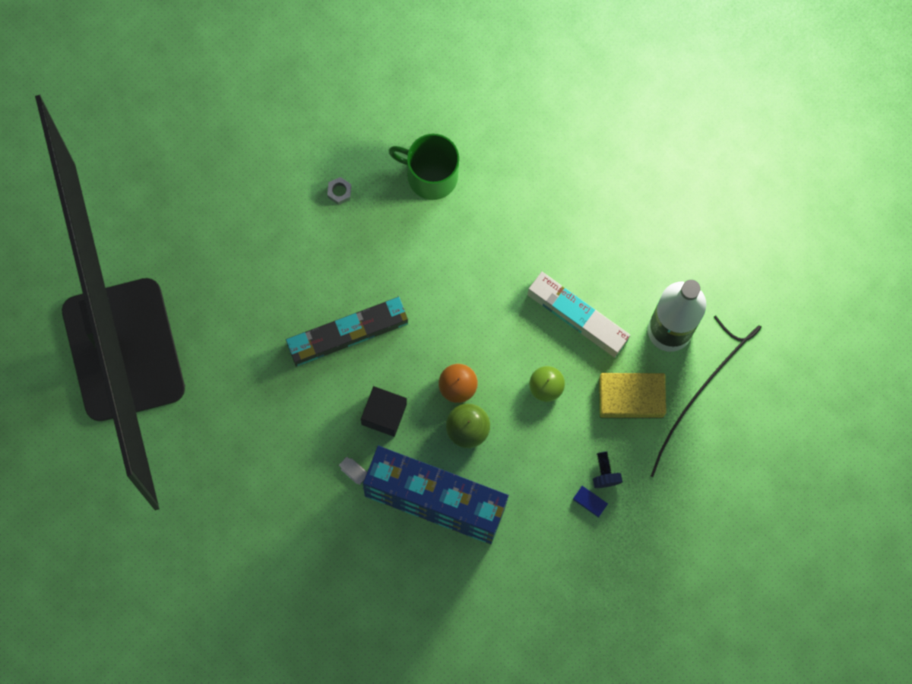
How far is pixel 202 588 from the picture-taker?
12.360 feet

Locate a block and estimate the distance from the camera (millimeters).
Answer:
(590, 501), 3794 millimeters

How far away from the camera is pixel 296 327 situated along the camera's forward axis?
3.861 metres

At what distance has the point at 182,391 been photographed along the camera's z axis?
3.825m

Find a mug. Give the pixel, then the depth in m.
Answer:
(430, 166), 3.920 m

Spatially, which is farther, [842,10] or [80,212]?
[842,10]

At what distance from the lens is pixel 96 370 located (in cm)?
383.0

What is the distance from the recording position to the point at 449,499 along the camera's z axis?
11.986 feet

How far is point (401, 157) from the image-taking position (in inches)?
153.38

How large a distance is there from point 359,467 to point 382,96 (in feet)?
2.125

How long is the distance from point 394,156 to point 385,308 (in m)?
0.264

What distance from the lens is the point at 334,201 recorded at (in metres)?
3.905

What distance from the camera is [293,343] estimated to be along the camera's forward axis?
12.520ft

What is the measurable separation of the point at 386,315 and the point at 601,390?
380 mm

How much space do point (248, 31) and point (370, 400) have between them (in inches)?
27.42

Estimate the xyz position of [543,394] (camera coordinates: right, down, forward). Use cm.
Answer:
(14.4, 8.6, 379.8)

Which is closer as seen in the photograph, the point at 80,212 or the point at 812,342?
the point at 80,212

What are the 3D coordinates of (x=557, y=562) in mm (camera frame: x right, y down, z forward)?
(168, 365, 3787)
